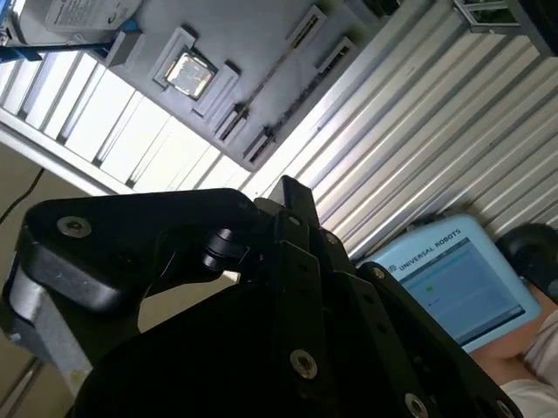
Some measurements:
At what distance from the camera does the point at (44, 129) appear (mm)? The camera is 347 millimetres from the point at (44, 129).
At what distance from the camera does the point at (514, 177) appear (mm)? The camera is 388 millimetres from the point at (514, 177).
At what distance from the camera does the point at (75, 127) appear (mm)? The camera is 347 millimetres from the point at (75, 127).
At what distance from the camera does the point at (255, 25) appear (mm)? The camera is 301 millimetres from the point at (255, 25).
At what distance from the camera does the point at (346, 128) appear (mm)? The camera is 356 millimetres from the point at (346, 128).
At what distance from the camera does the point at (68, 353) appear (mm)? The camera is 64 millimetres from the point at (68, 353).
